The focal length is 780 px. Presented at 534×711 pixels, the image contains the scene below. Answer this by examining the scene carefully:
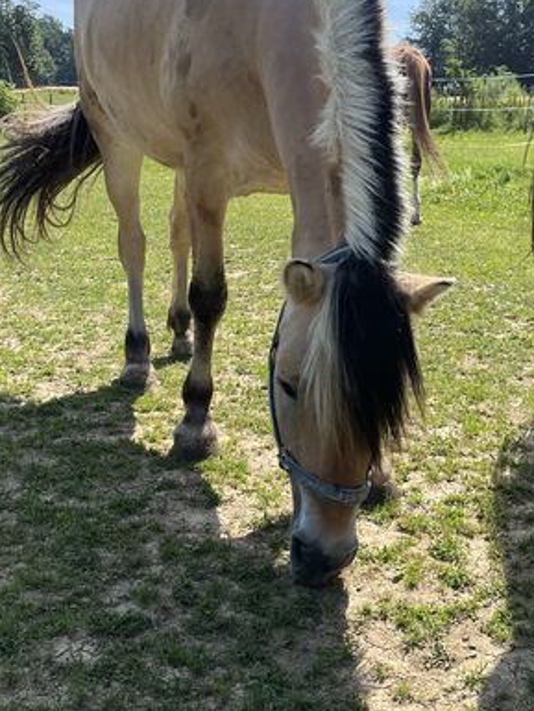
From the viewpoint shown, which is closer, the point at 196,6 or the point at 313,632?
the point at 313,632

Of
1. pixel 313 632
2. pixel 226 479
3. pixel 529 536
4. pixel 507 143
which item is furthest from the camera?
pixel 507 143

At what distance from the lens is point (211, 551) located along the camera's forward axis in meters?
2.82

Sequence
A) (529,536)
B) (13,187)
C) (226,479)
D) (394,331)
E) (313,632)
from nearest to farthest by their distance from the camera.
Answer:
(394,331)
(313,632)
(529,536)
(226,479)
(13,187)

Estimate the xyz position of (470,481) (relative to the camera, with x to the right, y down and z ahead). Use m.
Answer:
(0.84, 0.52, 3.20)

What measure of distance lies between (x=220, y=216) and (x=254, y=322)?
205 centimetres

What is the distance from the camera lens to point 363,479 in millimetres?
2154

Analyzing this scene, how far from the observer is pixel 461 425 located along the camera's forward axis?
373 cm

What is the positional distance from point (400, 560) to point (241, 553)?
56 cm

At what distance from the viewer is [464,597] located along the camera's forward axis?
8.15 feet

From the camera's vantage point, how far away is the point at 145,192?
38.0ft

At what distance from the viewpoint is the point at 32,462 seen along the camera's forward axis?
3545 millimetres

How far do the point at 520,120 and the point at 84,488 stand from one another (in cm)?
2184

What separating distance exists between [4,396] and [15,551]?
1.61 metres

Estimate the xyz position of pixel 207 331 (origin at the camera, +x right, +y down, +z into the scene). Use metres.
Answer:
(-0.26, -0.11, 3.53)

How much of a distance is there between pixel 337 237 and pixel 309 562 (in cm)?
97

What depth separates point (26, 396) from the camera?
4.30 metres

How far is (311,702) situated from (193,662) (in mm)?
364

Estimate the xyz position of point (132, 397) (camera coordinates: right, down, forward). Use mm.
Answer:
(-716, 224, 4263)

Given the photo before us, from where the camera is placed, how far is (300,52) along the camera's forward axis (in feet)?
8.53

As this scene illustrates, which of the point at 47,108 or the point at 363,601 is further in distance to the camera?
the point at 47,108

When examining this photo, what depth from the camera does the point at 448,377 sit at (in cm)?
434

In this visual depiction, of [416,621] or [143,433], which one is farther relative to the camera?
[143,433]
